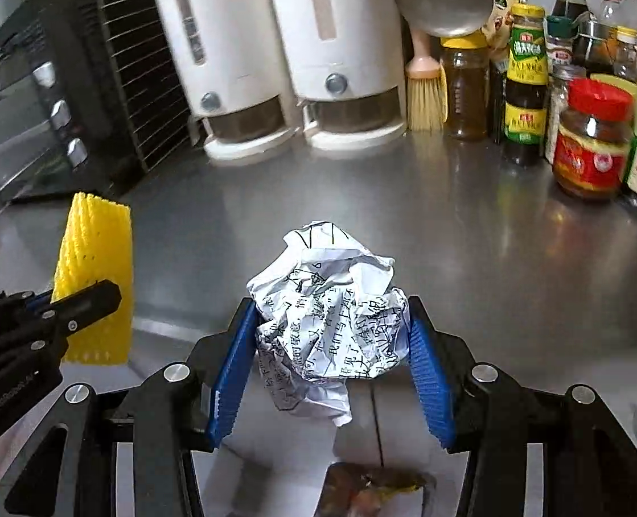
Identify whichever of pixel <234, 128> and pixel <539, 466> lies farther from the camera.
It's pixel <234, 128>.
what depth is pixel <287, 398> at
About 0.115 m from the camera.
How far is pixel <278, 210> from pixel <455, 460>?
Roughly 0.290 m.
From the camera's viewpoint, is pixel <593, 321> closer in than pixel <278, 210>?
yes
